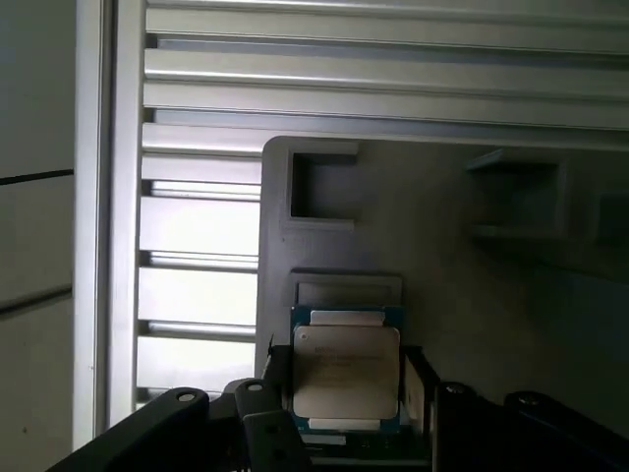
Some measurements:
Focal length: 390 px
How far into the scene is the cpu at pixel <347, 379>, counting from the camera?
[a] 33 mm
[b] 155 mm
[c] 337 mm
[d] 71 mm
[b]
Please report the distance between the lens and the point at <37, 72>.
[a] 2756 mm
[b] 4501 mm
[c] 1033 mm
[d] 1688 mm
[c]
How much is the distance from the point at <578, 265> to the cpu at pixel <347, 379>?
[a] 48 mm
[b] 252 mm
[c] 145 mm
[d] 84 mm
[c]
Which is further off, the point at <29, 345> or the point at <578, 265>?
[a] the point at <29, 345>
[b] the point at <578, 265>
[a]
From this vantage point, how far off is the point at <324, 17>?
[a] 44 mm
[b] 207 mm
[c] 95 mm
[b]
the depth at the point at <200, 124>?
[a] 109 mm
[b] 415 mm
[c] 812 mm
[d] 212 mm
[d]
